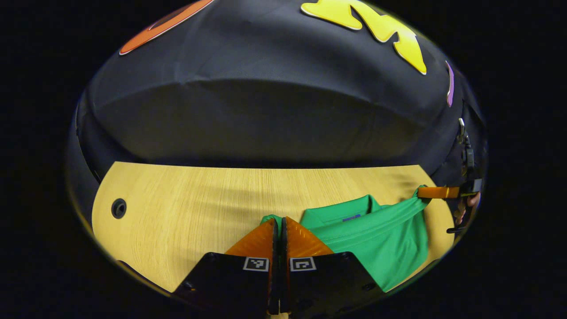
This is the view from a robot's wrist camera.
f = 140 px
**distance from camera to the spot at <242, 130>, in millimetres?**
204 millimetres

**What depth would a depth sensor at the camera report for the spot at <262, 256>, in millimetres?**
73 millimetres

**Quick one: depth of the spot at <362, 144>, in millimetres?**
265 millimetres

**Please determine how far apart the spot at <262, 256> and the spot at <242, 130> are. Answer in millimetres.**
188 millimetres

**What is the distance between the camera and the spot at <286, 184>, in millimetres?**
230 millimetres

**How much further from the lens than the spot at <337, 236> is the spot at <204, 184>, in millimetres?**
41 millimetres

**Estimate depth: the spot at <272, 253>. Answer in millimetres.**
79 millimetres

